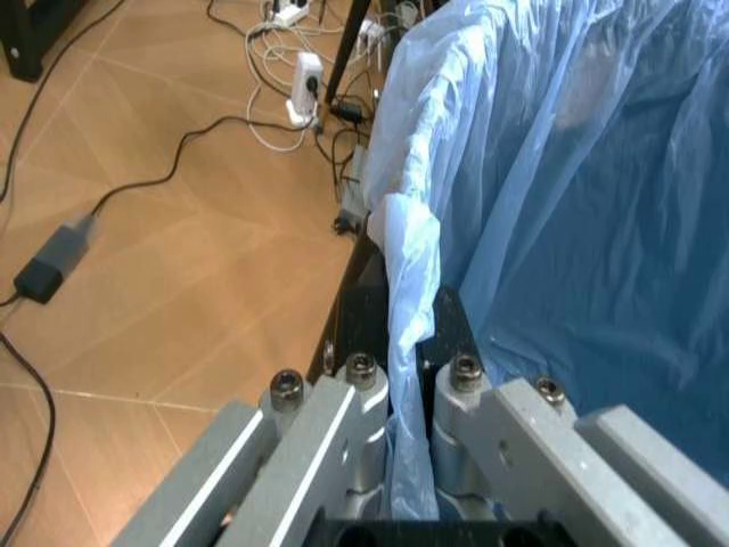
what is distance between the surface at (554,90) and the surface at (228,272)
Give it in centimeters. Return JSON.
=> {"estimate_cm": 81.1}
what is distance between the surface at (146,214) and the surface at (563,128)
Give it in centimeters. Return JSON.
=> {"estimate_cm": 92.4}
what is distance between the surface at (329,403) and the surface at (242,49)
Give it in centimeters. Return JSON.
=> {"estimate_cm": 146.8}
between the surface at (146,214) and the surface at (242,49) which is further from camera
Return JSON.
=> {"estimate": "surface at (242,49)"}
what depth is the surface at (563,128) at
Give it in centimeters. Return JSON.
=> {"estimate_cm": 17.7}
Please report the distance between the lens and the surface at (329,403). Give it in centimeters. Return JSON.
=> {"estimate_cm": 8.2}
Please determine whether the surface at (228,272) is closer to the camera than the surface at (554,90). Return JSON.
=> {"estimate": false}
The surface at (379,38) — depth in centimeters? Return JSON.
=> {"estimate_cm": 166.3}
